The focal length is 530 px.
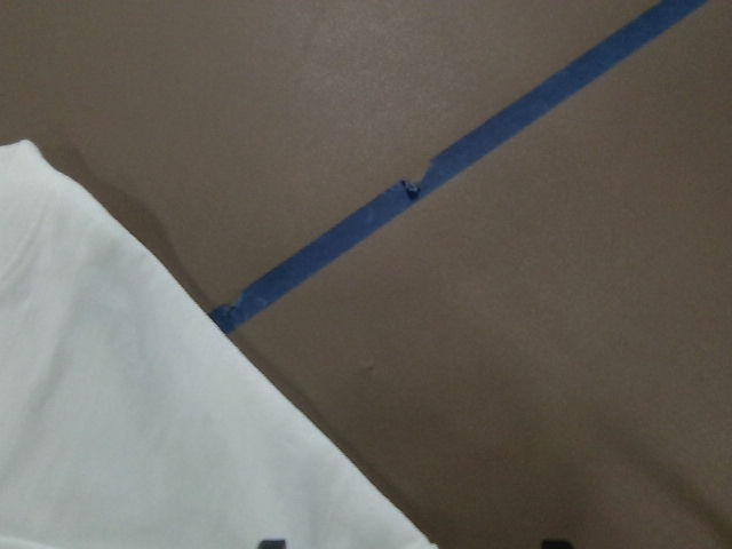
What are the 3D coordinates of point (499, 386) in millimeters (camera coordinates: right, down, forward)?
(41, 35, 163)

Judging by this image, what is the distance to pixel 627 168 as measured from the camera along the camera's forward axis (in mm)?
173

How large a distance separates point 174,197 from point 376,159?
0.246 ft

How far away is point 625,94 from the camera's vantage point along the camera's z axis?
0.178m

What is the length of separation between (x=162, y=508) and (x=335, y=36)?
17.4 centimetres

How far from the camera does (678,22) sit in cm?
18.1

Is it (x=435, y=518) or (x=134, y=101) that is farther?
(x=134, y=101)

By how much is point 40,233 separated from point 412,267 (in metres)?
0.134

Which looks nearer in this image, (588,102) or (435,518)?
(435,518)

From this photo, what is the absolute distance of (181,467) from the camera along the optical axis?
0.169m

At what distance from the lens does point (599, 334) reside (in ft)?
0.534

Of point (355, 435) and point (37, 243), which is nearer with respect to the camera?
point (355, 435)

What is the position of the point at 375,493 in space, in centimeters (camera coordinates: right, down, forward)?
(0.2, 6.5, 15.6)

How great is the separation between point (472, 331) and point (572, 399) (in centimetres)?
3.6

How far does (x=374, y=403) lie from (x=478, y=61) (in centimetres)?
12.4

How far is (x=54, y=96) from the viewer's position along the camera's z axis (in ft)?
0.686

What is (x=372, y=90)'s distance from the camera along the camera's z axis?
0.191 m

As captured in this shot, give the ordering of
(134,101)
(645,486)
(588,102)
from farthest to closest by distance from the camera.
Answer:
(134,101) > (588,102) > (645,486)

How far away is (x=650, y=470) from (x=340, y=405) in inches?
3.67

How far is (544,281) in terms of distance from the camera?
0.168 m

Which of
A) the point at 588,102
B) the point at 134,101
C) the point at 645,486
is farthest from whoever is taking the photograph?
the point at 134,101

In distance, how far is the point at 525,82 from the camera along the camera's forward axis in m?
0.184

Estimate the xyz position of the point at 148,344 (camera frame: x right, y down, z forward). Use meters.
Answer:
(-0.074, 0.024, 0.178)
